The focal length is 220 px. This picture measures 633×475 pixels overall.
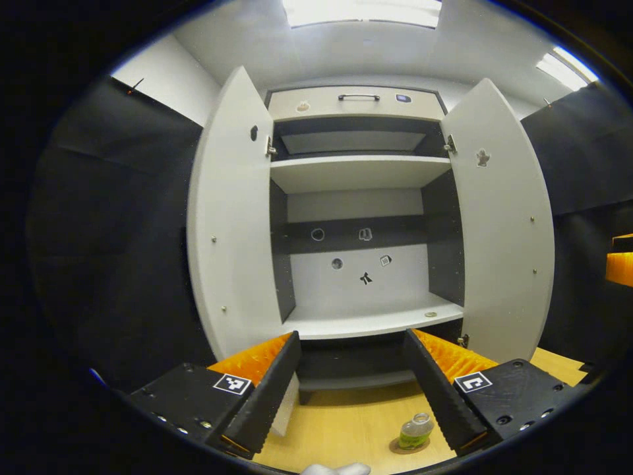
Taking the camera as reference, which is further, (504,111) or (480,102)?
(480,102)

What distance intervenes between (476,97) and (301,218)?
0.638 meters

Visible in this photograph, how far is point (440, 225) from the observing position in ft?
1.816

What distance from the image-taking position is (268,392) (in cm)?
7.7

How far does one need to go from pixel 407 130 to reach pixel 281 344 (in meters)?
0.632

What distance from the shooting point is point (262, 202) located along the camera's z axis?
0.412 meters

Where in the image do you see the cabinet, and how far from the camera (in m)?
(359, 198), 0.692 m

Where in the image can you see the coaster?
(407, 448)

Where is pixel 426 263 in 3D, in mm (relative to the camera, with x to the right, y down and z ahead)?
(381, 104, 670)

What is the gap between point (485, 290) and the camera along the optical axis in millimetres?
327

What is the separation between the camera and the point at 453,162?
1.384 feet

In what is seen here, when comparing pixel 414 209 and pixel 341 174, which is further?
pixel 414 209

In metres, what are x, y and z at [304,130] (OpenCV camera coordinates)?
(-0.047, -0.331, 0.523)

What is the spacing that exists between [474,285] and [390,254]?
332mm

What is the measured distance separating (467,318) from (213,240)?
55.0cm

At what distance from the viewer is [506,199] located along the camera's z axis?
256 millimetres

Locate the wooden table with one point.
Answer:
(353, 422)

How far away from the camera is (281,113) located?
0.460m

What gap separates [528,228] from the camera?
20.8cm

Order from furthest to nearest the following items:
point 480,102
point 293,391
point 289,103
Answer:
point 289,103 > point 293,391 > point 480,102
